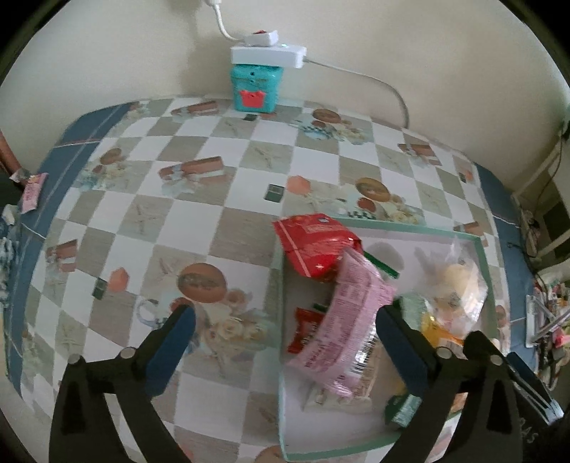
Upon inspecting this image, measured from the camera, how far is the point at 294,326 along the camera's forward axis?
0.19 meters

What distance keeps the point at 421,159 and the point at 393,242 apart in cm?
21.4

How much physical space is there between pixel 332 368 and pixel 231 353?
9.6 cm

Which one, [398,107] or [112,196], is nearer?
[112,196]

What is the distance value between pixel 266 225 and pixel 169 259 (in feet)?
0.37

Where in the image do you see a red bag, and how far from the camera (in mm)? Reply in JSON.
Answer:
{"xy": [314, 246], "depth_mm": 162}

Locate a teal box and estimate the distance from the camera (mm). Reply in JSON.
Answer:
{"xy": [255, 87], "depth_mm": 276}

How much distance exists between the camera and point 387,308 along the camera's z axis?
0.09m

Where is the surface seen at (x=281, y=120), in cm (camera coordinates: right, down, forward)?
(-0.4, -20.5, 32.0)

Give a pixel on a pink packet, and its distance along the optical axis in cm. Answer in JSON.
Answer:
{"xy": [346, 321], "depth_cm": 13.8}

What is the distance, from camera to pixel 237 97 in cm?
29.9

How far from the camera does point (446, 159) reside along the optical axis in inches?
13.09

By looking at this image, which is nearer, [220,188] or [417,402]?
[417,402]

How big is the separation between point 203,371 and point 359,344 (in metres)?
0.14

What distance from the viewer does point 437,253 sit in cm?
23.9

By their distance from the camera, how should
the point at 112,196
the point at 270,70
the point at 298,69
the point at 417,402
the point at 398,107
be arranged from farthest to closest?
the point at 398,107, the point at 298,69, the point at 270,70, the point at 112,196, the point at 417,402

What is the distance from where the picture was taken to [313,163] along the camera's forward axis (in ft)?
0.92

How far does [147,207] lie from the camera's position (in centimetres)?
23.2

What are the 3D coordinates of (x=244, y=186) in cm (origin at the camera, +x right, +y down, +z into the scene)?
(-4.8, -7.1, 25.4)

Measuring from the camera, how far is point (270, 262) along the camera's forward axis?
21.9cm
